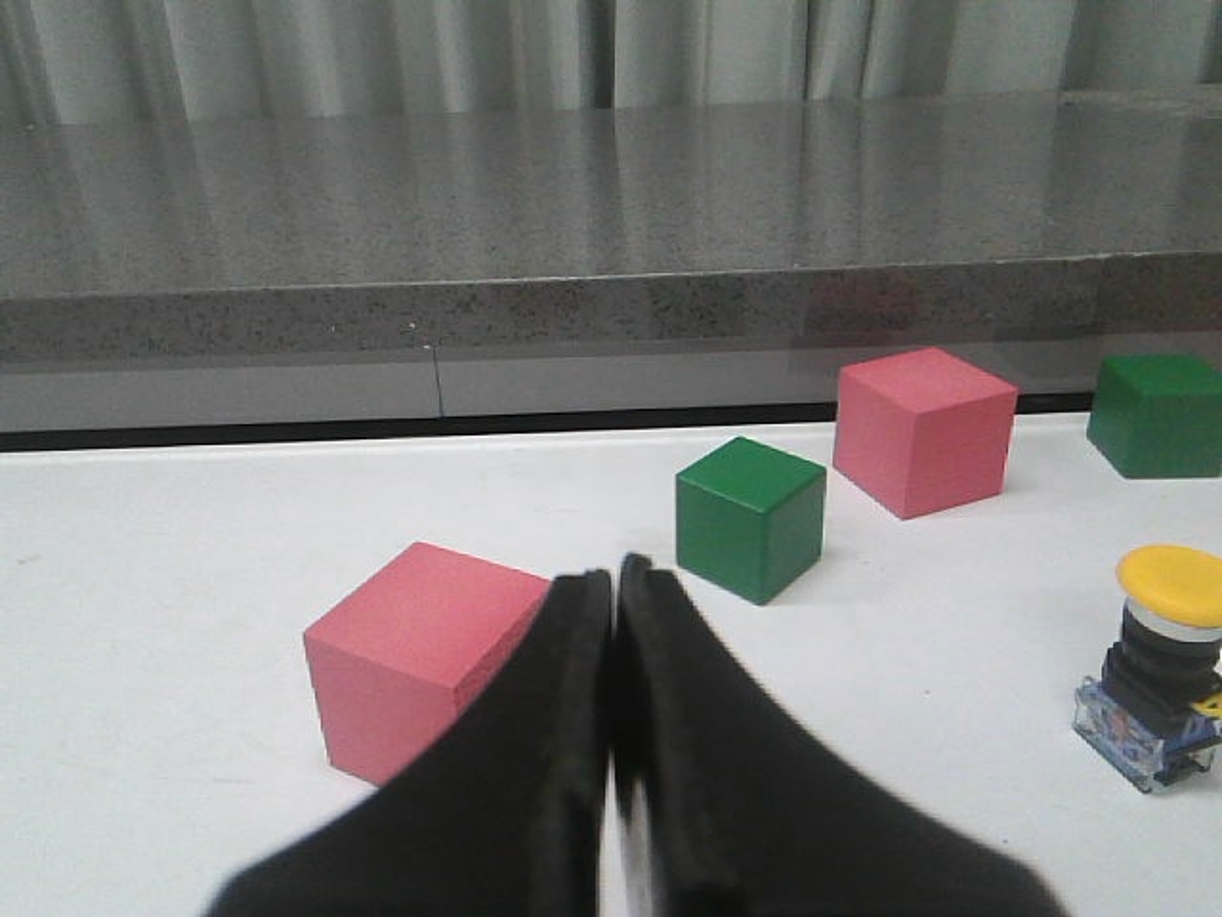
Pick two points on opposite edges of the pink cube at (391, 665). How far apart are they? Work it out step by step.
True size: about 8.2 cm
Edges: (323, 728), (502, 565)
Apparent size = sqrt((502 - 323)^2 + (728 - 565)^2) = 242 px
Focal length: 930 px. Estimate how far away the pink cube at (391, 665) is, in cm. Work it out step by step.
Depth = focal length * true size / apparent size = 930 * 8.2 / 242 = 31.5 cm
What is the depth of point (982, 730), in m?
0.34
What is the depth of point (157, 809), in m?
0.32
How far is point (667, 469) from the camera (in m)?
0.52
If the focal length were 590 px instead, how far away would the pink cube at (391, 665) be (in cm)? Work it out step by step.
Depth = focal length * true size / apparent size = 590 * 8.2 / 242 = 20.0 cm
